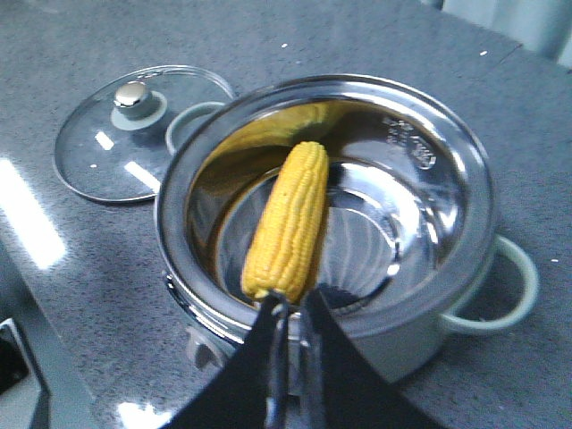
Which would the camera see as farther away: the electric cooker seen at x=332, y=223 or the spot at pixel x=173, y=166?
the electric cooker seen at x=332, y=223
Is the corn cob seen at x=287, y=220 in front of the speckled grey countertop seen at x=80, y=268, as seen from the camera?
yes
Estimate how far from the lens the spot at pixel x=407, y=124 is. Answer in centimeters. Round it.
around 37 cm
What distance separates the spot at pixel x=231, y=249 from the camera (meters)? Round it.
around 0.40 m
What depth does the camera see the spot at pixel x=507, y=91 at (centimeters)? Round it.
around 55 cm
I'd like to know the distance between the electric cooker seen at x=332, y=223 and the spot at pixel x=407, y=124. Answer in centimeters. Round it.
around 12 cm
